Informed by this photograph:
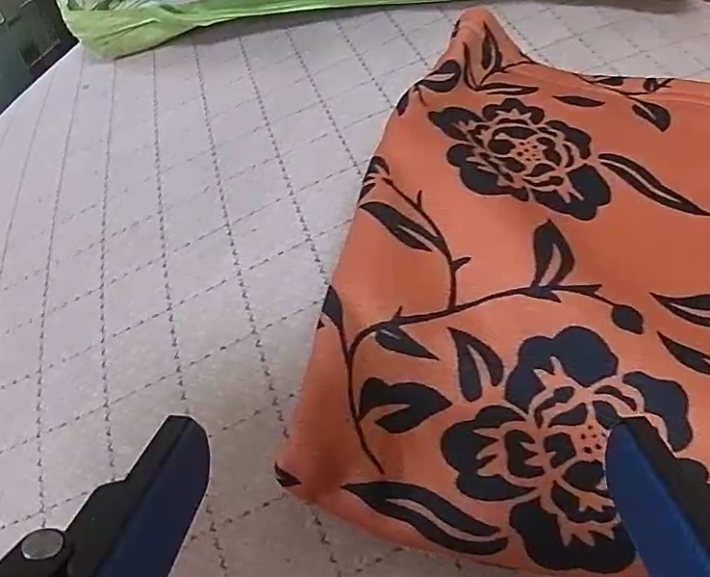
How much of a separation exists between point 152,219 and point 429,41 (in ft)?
0.68

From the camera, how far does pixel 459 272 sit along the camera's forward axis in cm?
19.2

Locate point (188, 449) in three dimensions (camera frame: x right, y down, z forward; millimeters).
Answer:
(-32, 30, 105)

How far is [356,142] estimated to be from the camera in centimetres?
30.1

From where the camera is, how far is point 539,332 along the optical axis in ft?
0.56

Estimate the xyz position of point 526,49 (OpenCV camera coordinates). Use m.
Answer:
(0.105, -0.148, 0.335)

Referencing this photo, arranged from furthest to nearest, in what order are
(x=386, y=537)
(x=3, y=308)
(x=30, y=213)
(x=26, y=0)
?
(x=26, y=0)
(x=30, y=213)
(x=3, y=308)
(x=386, y=537)

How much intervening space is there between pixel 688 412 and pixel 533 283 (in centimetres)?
6.1

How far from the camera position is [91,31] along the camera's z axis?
15.72 inches

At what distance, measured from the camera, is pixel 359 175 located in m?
0.28

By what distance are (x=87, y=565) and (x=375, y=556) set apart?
11.4 centimetres

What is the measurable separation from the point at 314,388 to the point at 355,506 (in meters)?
0.04

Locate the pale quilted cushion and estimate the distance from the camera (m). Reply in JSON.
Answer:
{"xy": [99, 278], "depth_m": 0.271}

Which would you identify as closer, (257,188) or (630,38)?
(257,188)

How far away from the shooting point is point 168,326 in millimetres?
243

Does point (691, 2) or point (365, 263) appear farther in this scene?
point (691, 2)

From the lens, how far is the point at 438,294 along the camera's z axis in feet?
0.62

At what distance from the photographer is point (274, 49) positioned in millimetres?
388
